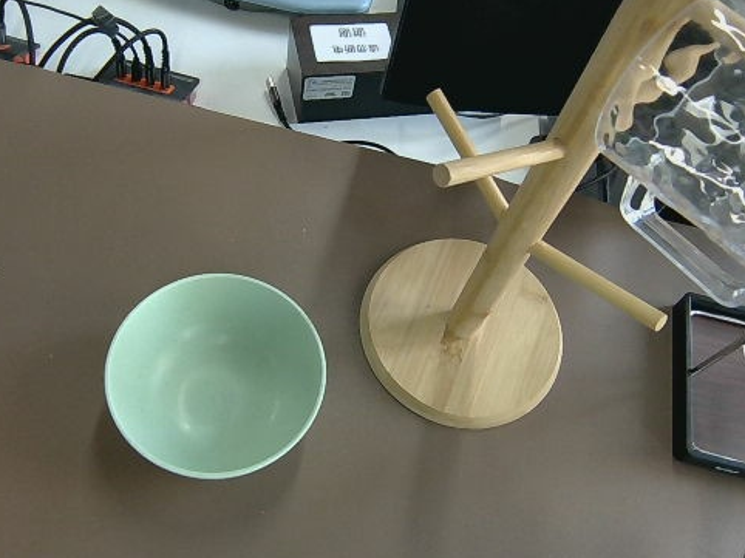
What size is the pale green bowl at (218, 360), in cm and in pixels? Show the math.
True size ≈ 13.3 cm
Edge pixels: (105, 376), (325, 376)
Apparent size = 325 − 105 = 220 px
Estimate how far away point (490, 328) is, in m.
0.524
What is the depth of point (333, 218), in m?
0.570
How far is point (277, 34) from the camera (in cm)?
79.8
